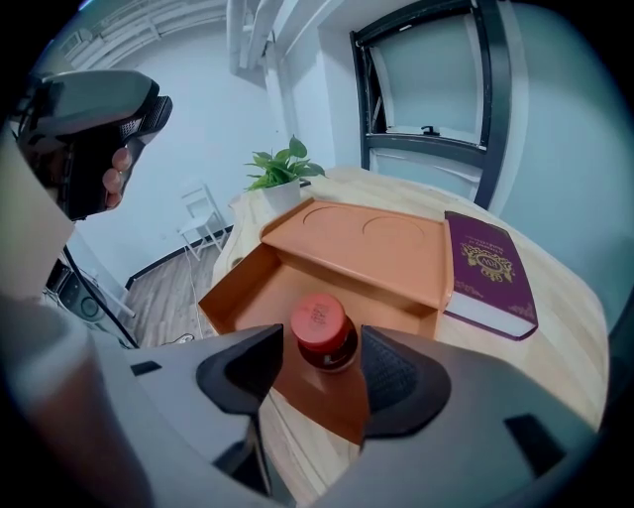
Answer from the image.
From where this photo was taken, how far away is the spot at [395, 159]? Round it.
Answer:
90 cm
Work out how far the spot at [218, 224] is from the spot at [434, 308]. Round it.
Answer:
231 cm
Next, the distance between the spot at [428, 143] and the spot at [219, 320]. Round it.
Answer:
111 cm
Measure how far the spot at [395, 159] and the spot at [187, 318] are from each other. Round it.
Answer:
211 cm
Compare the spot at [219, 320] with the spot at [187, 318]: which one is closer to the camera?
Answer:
the spot at [219, 320]
